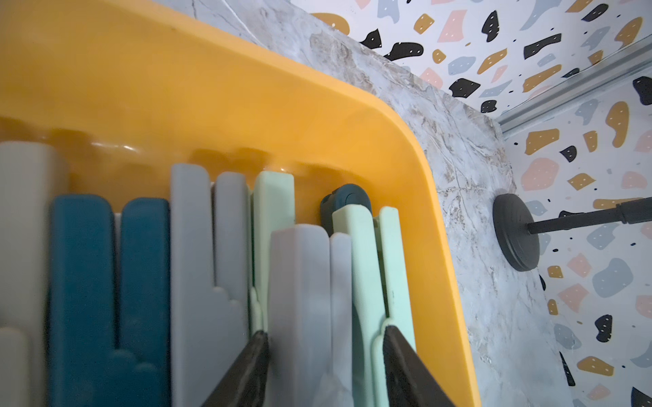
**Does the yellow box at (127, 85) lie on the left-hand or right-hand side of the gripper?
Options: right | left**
left

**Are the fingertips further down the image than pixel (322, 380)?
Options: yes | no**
no

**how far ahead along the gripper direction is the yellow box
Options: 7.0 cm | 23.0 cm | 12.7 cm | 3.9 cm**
3.9 cm

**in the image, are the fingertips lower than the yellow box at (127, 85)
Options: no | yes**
yes

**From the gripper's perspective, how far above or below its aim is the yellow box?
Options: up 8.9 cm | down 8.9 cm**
up 8.9 cm

